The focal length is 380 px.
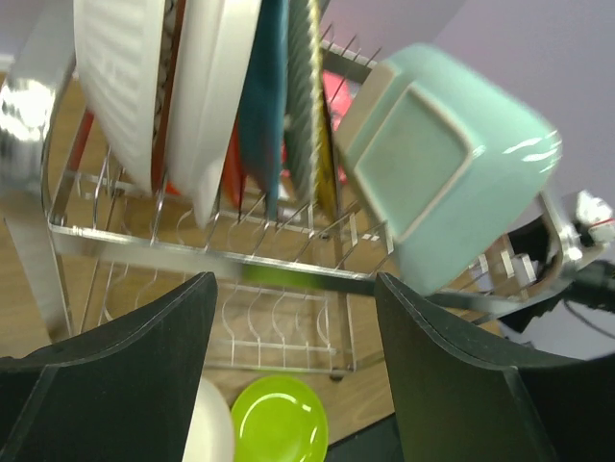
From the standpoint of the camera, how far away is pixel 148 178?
195 millimetres

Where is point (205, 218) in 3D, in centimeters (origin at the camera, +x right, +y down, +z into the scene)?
(-5.8, -0.9, 20.8)

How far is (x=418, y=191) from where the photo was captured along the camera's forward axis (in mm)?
241

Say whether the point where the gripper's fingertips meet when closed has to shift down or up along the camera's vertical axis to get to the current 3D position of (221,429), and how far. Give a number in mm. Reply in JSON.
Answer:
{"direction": "down", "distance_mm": 232}

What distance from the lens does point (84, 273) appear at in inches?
20.49

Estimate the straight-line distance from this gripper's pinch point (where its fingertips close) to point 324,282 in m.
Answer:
0.113

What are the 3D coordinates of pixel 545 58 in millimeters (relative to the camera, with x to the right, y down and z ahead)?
(474, -357, 750)

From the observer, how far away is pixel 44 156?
168mm

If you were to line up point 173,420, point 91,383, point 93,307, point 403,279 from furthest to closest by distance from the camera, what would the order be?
1. point 93,307
2. point 403,279
3. point 173,420
4. point 91,383

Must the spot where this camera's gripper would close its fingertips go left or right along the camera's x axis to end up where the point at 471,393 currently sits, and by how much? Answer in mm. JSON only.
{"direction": "right", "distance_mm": 34}

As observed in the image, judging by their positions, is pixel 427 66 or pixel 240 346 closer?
pixel 427 66

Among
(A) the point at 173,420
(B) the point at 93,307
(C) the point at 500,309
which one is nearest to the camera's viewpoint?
(A) the point at 173,420

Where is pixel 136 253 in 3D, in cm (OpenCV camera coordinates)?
(-9.7, 1.0, 20.9)

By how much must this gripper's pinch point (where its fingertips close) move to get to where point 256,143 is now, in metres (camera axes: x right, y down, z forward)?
(-0.023, -0.068, 0.052)

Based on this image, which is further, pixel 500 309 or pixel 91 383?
pixel 500 309

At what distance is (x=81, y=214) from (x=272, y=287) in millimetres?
313

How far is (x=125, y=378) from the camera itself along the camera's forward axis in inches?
3.14

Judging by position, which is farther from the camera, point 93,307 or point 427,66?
point 93,307

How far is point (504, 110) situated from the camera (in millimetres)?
216

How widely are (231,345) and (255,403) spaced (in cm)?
9.1

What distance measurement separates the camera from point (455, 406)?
2.77 inches

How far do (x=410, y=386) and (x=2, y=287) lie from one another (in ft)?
1.831

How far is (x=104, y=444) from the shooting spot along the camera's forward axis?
0.238 ft

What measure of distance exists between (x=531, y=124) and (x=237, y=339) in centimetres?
48.8

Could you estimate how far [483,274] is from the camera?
1.311ft

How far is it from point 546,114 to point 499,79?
136 millimetres

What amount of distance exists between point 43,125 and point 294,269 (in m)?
0.150
